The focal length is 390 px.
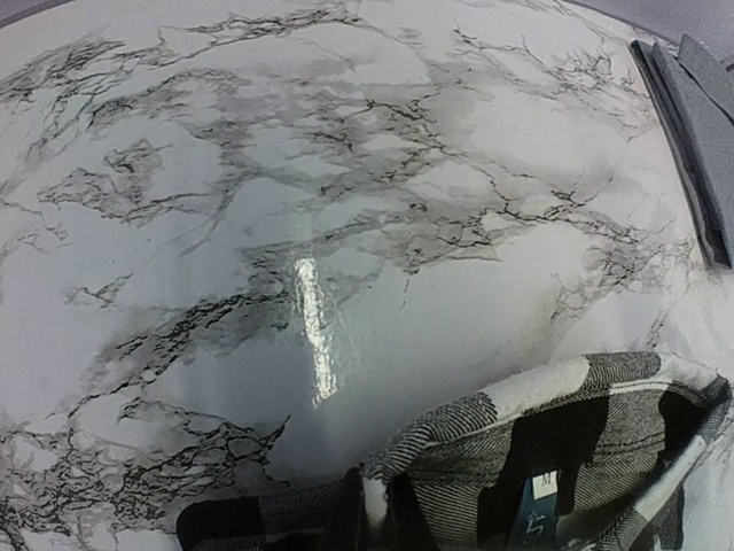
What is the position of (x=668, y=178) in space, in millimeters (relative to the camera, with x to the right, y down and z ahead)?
(220, -78, 225)

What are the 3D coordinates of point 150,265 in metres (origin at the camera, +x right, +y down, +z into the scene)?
(-0.095, -0.007, 0.146)

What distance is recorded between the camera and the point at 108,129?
153 mm

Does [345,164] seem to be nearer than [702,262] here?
Yes

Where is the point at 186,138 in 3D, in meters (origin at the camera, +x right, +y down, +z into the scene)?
(-0.089, -0.068, 0.160)

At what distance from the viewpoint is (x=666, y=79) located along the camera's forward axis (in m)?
0.226

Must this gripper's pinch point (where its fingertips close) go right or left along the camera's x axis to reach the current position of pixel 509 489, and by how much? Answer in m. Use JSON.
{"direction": "right", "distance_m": 0.043}

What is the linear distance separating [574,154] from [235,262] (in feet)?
0.650

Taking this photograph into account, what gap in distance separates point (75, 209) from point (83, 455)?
0.111 meters

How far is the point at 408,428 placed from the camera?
9.0 cm

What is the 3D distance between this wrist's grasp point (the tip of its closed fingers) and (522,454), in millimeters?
48

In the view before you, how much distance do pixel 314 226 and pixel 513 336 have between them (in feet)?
0.339

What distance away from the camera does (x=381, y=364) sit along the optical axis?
0.518ft

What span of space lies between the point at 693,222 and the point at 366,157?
0.824ft

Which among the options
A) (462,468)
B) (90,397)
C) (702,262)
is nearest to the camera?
(462,468)

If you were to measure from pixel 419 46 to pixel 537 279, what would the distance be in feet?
0.488

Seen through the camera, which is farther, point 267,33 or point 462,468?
point 267,33

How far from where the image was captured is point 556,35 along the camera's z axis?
231 mm

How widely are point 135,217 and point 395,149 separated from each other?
0.125m

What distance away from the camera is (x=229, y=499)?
0.132 meters

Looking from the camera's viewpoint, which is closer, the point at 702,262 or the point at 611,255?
the point at 611,255

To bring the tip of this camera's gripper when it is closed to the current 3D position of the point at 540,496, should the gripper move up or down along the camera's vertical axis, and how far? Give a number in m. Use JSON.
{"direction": "down", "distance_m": 0.020}

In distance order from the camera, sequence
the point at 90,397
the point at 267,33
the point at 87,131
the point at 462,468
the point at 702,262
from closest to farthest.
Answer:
the point at 462,468 → the point at 90,397 → the point at 87,131 → the point at 267,33 → the point at 702,262

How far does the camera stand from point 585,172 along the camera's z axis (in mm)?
204

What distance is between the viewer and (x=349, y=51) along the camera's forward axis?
187 mm

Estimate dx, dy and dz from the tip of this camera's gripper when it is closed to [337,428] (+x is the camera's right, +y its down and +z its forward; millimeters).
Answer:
(-16, 6, 56)

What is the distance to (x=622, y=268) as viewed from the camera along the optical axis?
195mm
